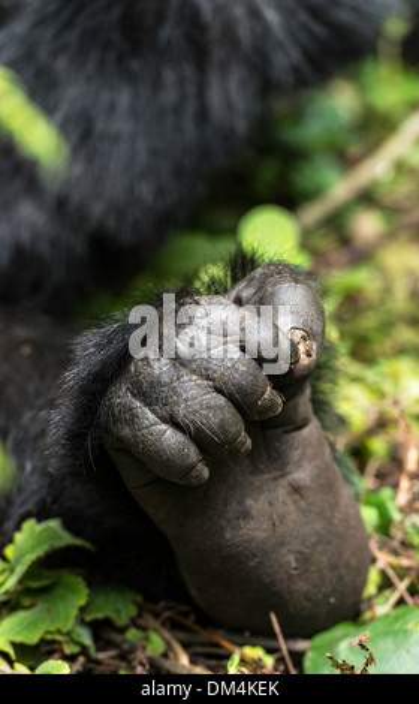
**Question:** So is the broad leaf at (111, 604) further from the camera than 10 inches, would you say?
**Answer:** Yes.

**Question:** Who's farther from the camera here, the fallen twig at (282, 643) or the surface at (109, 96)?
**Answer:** surface at (109, 96)

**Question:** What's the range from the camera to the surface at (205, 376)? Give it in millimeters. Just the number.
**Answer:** 645

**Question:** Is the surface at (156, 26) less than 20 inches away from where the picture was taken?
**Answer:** No.

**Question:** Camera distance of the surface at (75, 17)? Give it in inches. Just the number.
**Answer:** 38.7

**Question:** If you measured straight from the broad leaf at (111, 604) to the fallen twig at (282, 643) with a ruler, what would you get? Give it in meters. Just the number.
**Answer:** 0.115

